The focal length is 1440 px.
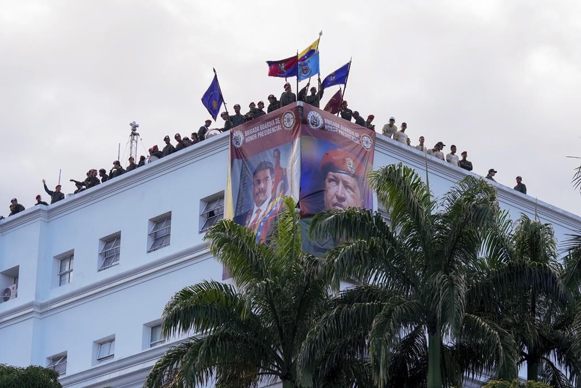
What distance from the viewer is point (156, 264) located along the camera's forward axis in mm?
45094

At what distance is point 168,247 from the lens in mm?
44938

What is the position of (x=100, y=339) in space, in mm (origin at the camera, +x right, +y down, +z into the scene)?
(-6096, 4670, 46188)

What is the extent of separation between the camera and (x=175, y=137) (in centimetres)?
4634

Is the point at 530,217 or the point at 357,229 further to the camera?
the point at 530,217

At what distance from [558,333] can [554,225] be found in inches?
559

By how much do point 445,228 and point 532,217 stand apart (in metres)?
14.7

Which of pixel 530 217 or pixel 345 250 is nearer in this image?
pixel 345 250

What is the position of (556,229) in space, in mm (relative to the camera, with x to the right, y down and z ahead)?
(8936, 1180, 48375)

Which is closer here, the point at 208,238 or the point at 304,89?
the point at 208,238

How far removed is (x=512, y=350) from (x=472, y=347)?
2334 millimetres

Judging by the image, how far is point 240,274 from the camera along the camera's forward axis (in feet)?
114

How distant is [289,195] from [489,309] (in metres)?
8.83

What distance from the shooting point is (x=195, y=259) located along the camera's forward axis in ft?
144

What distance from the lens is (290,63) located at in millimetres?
42906

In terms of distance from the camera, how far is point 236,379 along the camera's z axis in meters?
34.6

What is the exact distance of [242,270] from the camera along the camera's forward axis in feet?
114

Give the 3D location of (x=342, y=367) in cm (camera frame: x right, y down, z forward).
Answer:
(125, 413, 3431)

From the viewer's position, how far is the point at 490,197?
32.9m

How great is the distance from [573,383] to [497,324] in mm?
3545

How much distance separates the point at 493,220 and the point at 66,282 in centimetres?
2018
